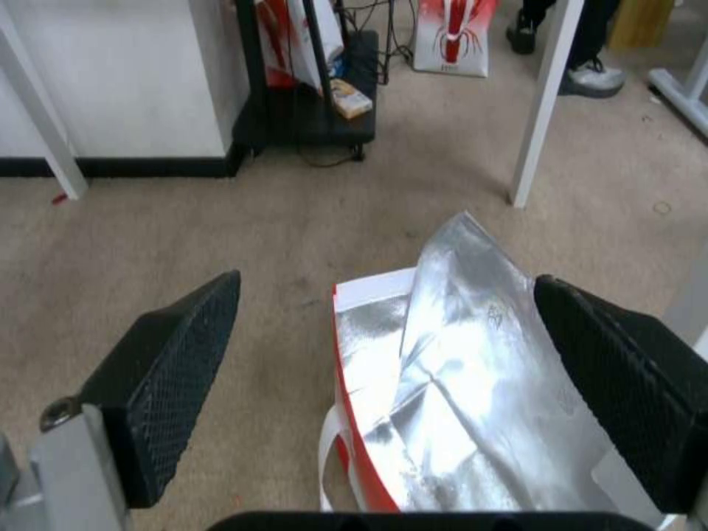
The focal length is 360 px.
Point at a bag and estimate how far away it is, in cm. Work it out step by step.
Pixel: (450, 28)
Edge pixels: (416, 30), (487, 38)
Apparent size = sqrt((487 - 416)^2 + (38 - 30)^2) = 71 px
Real size: about 25.6 cm
Distance from the camera = focal length * real size / apparent size = 360 * 25.6 / 71 = 129.8 cm
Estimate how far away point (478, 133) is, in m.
1.132
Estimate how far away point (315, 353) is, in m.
0.680
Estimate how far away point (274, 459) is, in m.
0.557
